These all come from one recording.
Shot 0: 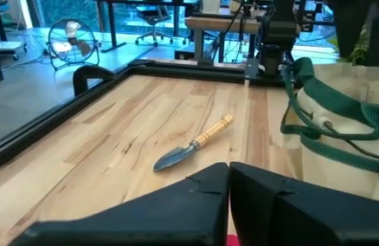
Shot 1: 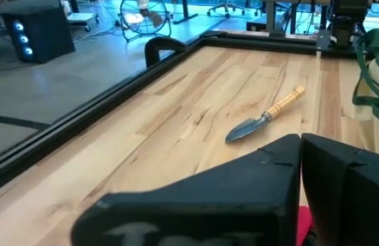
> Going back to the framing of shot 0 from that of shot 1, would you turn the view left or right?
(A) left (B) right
B
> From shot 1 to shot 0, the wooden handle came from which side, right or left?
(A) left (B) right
B
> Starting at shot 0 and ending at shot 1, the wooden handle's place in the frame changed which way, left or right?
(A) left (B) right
B
